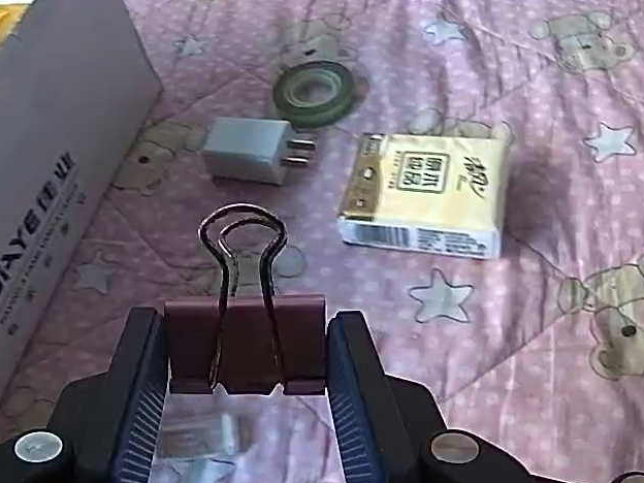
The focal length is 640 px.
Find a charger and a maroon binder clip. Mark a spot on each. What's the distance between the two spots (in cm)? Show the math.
Charger: pixel (242, 150), depth ≈ 33.5 cm
Maroon binder clip: pixel (247, 346), depth ≈ 12.2 cm
Offset across the image ≈ 4.3 cm
Depth offset = 33.5 - 12.2 = 21.3 cm
Straight-line distance = sqrt(offset across the image^2 + depth offset^2) = sqrt(4.3^2 + 21.3^2) = 21.7 cm
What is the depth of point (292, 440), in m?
0.24
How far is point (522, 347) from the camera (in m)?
0.24
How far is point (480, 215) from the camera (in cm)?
26.2
